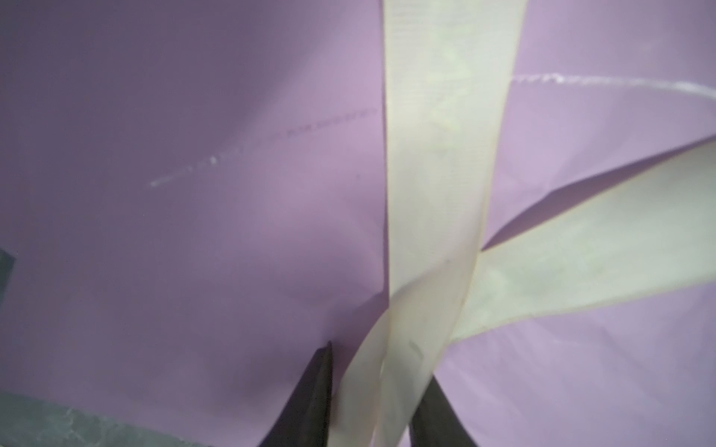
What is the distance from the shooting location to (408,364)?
0.084 m

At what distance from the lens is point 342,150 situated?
0.074m

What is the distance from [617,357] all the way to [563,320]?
0.028 m

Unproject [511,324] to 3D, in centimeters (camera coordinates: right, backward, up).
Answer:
(5.4, -9.0, -3.5)

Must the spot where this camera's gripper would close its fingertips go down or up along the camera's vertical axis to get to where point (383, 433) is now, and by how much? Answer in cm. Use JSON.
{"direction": "down", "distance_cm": 1.8}

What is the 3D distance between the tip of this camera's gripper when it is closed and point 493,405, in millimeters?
62

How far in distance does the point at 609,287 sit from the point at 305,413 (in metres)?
0.095

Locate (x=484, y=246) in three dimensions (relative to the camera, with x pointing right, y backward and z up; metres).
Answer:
(0.038, -0.079, -0.008)

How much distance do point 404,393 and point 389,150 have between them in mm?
72

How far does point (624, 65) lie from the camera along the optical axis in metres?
0.061

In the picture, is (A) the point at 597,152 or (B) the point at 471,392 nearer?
(A) the point at 597,152

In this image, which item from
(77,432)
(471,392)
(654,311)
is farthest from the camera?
(77,432)

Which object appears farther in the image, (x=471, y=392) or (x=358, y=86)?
(x=471, y=392)

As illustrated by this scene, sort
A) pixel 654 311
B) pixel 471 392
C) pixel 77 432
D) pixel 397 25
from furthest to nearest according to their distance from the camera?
1. pixel 77 432
2. pixel 471 392
3. pixel 654 311
4. pixel 397 25

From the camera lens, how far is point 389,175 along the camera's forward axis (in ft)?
0.246

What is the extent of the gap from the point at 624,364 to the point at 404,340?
0.082 meters

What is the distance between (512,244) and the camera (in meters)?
0.076

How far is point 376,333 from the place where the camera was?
9.2 centimetres

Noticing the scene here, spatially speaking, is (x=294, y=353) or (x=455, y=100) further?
(x=294, y=353)

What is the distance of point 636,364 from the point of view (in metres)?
0.092

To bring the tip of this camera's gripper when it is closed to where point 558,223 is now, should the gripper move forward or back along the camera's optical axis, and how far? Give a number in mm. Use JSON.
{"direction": "back", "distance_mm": 23}

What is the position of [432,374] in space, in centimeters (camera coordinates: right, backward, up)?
(2.2, -7.8, -4.5)

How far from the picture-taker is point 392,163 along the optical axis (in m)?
0.073

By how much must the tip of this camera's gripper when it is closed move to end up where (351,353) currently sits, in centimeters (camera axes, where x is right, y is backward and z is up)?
(-0.4, -0.7, 0.1)

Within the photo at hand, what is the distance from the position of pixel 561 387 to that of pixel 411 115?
0.114 meters

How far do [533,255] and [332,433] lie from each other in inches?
3.42

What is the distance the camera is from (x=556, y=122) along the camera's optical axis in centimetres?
6.7
